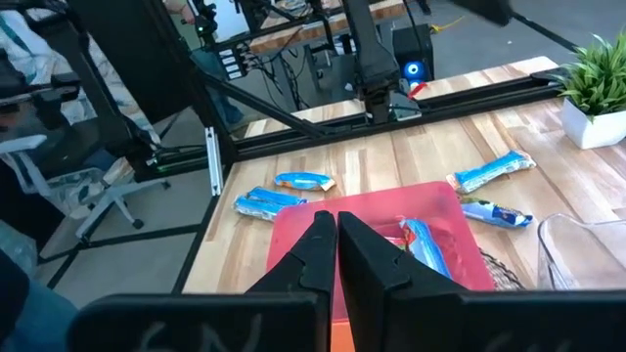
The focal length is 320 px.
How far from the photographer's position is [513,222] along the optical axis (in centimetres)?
41.9

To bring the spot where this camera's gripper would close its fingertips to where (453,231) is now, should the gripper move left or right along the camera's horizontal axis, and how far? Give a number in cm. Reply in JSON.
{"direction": "right", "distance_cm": 18.8}

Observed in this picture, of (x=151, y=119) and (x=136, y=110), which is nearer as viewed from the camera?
(x=136, y=110)

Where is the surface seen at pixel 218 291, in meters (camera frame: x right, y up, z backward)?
(-0.143, -0.181, -0.491)

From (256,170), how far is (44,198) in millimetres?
2345

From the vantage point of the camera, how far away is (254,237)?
55.9cm

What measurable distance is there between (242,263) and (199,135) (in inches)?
103.12

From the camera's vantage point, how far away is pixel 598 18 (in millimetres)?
2581

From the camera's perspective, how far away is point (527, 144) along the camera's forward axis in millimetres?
544

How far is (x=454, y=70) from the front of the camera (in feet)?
8.611

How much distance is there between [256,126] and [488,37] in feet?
9.675

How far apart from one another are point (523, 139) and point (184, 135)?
2.940 m

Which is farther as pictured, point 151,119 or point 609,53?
point 151,119

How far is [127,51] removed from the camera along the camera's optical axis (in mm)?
2843

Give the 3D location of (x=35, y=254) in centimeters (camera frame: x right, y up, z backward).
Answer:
(-180.5, -52.7, -207.1)

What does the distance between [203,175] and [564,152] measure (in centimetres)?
224.5

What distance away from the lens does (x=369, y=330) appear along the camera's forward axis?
0.238ft

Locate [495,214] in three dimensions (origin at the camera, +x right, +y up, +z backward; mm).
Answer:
(253, -55, -435)

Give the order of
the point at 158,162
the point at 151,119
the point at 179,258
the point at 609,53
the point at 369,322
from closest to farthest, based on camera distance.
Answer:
1. the point at 369,322
2. the point at 609,53
3. the point at 158,162
4. the point at 179,258
5. the point at 151,119

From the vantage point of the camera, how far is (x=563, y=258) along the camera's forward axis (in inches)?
15.07

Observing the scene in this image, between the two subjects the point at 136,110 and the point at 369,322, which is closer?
the point at 369,322

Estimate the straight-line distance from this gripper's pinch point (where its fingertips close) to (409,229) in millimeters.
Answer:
359

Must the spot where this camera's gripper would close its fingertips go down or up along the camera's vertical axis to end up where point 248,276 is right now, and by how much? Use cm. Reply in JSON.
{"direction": "down", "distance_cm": 14.1}

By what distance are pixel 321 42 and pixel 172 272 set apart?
143.3 centimetres

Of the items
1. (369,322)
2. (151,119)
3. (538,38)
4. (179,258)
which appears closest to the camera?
(369,322)

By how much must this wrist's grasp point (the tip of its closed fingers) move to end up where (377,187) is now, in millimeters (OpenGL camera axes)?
(107, -4, -459)

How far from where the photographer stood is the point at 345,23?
5.012 feet
